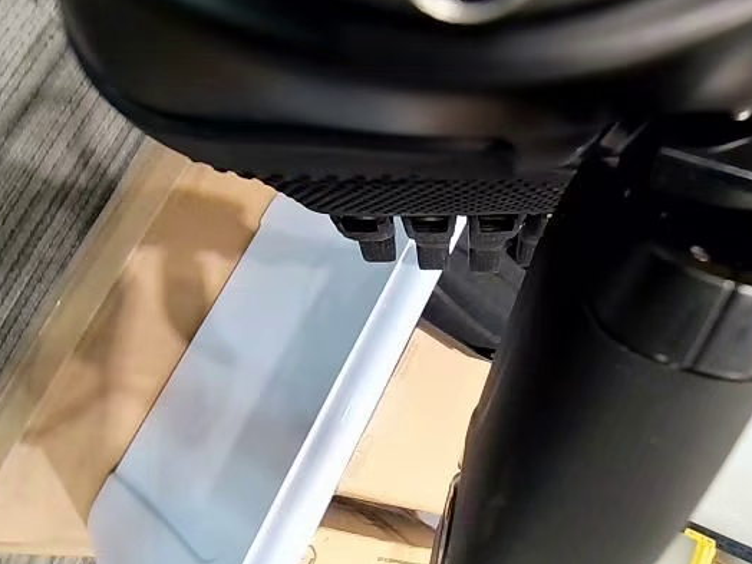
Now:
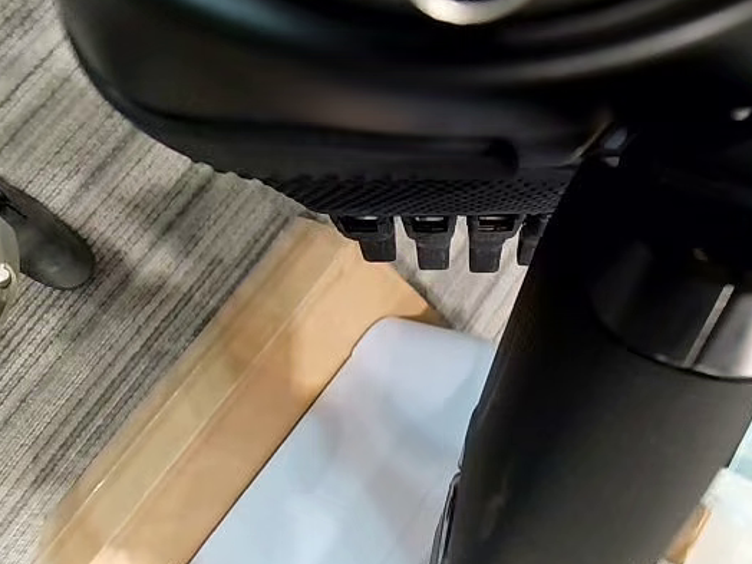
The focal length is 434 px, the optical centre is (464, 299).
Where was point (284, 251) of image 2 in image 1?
hidden
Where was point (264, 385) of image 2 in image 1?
[167, 261]
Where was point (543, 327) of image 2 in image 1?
on the gripper
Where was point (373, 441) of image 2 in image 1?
[293, 281]
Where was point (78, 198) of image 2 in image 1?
out of view
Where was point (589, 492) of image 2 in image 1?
on the gripper
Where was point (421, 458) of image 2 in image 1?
[341, 273]
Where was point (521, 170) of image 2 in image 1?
on the gripper
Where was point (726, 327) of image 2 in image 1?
on the gripper
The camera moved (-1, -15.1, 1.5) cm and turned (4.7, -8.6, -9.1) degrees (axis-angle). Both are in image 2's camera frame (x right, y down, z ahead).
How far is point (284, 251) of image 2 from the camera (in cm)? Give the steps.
Match in image 1: hidden, so can't triangulate
Depth ~ 63.4 cm
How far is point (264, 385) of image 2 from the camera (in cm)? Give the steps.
Match in image 1: (167, 261)
Lens distortion: small
Corrected for the turn = (167, 261) rotated by (-4.7, 8.6, 9.1) degrees = (262, 261)
Shift in y = 261 - 385 = -124 px
Pixels from centre = 261 - 299 = -38 px
Depth = (focal length * move down - pixels from centre * move ahead) / shift = (434 * (-15.1) - (-38) * 1.5) / (-124) = (-6553.4 - (-57)) / (-124) = -6496.4 / (-124) = 52.4 cm
